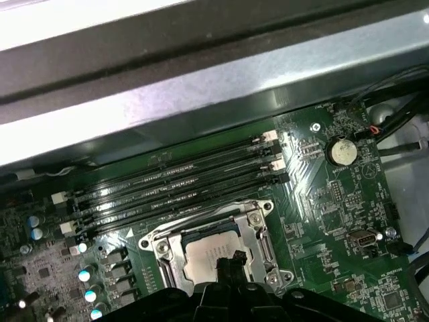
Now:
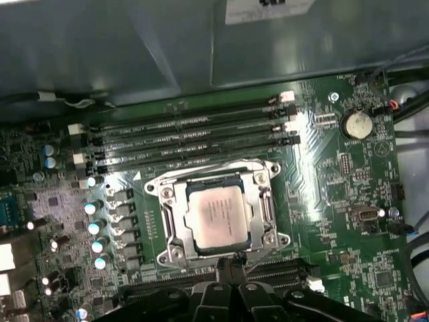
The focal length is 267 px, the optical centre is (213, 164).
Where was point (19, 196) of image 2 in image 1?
[7, 272]
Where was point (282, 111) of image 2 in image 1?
[267, 150]
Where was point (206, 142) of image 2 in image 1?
[195, 189]
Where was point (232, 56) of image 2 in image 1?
[211, 115]
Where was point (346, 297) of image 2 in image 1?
out of view
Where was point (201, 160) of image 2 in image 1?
[193, 208]
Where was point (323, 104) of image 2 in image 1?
[306, 135]
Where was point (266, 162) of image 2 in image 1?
[258, 201]
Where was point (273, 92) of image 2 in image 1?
[255, 131]
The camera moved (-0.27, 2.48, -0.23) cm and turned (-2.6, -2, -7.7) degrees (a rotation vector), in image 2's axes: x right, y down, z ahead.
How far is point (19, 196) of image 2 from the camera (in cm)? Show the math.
In image 1: (7, 272)
Lens distortion: small
With the camera's turn undone = (7, 272) rotated by (2.6, 2, 7.7) degrees = (13, 229)
Shift in y = 229 - 196 = 33 px
Pixels from centre = 229 - 164 = 65 px
Depth = (focal length · move down - pixels from centre · move ahead) / shift = (267 · 2.48 - 65 · (-0.23)) / 33 = (662.16 - (-14.95)) / 33 = 677.11 / 33 = 20.5 cm
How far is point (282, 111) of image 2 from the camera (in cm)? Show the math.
In image 1: (267, 150)
Lens distortion: small
With the camera's turn undone = (267, 150) rotated by (2.6, 2, 7.7) degrees = (279, 146)
Shift in y = 146 - 111 = 35 px
Pixels from centre = 146 - 164 = -18 px
Depth = (focal length · move down - pixels from centre · move ahead) / shift = (267 · 2.48 - (-18) · (-0.23)) / 35 = (662.16 - 4.14) / 35 = 658.02 / 35 = 18.8 cm
